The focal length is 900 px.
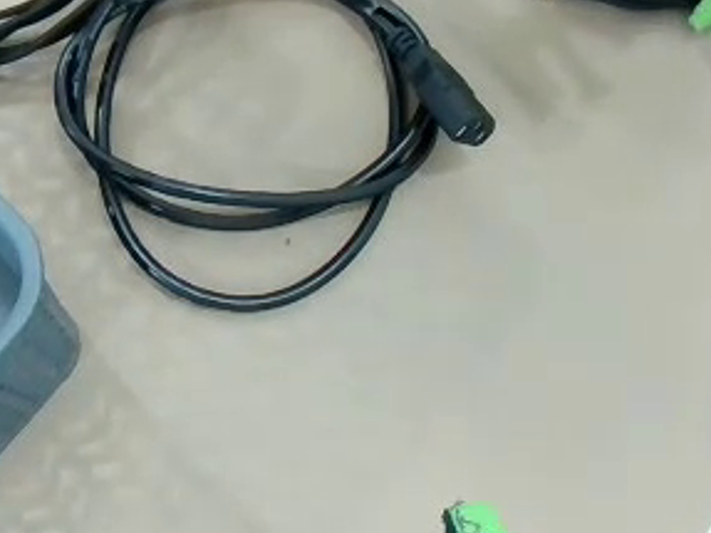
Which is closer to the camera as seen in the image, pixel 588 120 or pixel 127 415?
pixel 127 415

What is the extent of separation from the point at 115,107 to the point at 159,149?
0.092ft

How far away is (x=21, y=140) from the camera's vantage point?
0.365 meters

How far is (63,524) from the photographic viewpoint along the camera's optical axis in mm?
333

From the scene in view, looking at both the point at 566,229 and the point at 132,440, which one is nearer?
the point at 132,440

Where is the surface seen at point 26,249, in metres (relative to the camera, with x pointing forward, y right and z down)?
(0.229, -0.088, -0.005)

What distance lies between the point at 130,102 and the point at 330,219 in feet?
0.329

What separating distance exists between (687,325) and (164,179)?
0.235 metres

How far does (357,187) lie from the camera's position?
0.363 metres

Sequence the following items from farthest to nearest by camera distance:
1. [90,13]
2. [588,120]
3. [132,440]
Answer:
[588,120], [90,13], [132,440]

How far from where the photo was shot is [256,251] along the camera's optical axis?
367mm

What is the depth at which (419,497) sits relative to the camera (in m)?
0.353

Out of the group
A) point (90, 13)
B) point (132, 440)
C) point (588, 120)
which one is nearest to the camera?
point (132, 440)

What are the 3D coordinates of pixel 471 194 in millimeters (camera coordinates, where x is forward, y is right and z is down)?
(383, 50, -31)

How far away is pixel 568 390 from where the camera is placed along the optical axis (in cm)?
37.0

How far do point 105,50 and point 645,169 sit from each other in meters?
0.249

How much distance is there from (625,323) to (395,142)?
0.415ft

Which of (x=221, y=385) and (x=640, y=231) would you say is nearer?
(x=221, y=385)

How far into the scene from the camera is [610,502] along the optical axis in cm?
36.2

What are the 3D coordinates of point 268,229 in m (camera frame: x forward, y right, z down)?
(0.367, -0.035, -0.015)

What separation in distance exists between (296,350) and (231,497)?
0.064 metres

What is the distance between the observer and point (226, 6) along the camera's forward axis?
38.9 cm

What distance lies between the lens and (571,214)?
38.7cm
